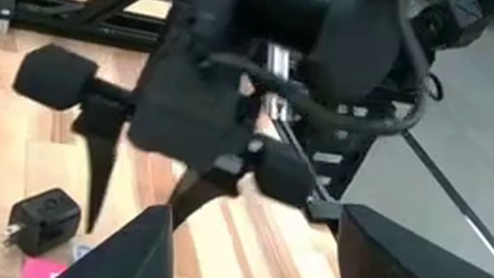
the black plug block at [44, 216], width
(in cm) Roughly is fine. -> 5 centimetres
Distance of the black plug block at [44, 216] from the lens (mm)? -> 422 millimetres
